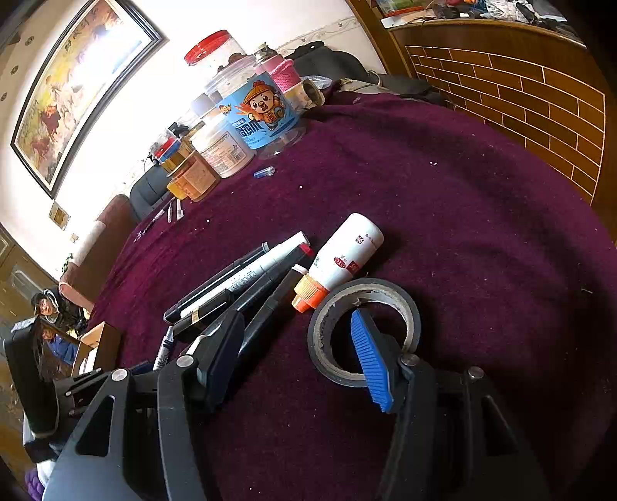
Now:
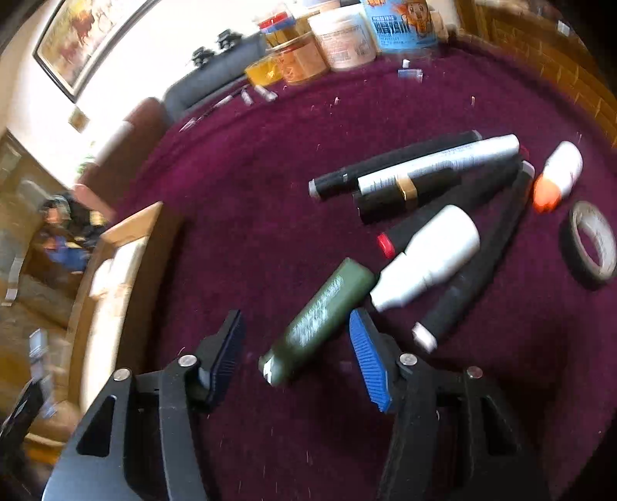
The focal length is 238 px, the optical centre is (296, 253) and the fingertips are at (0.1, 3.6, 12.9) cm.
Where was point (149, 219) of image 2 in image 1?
[99, 335]
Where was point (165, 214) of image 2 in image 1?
[108, 331]
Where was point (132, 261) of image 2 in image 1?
[93, 365]
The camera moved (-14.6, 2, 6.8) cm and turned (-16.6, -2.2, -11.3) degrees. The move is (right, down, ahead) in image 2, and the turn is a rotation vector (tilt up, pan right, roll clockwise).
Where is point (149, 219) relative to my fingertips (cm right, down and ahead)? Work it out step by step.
Match in image 1: (99, 335)
Lens distortion: too large to triangulate
Depth: about 24.2 cm
Right of the camera: about -17.5 cm
Down from the camera: about -4.0 cm
From the fingertips = (right, down, depth) - fingertips = (-17.5, -4.0, 24.2) - (0.1, 3.6, 12.9) = (-17.6, -7.6, 11.3) cm
Would closing now pinch that exact spot? no
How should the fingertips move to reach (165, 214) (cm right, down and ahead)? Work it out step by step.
Match in image 1: (108, 331)
Lens distortion: too large to triangulate
Depth: about 23.1 cm
Right of the camera: about -14.5 cm
Down from the camera: about -4.2 cm
From the fingertips = (right, down, depth) - fingertips = (-14.5, -4.2, 23.1) - (0.1, 3.6, 12.9) = (-14.6, -7.8, 10.2) cm
Would closing now pinch that exact spot? no
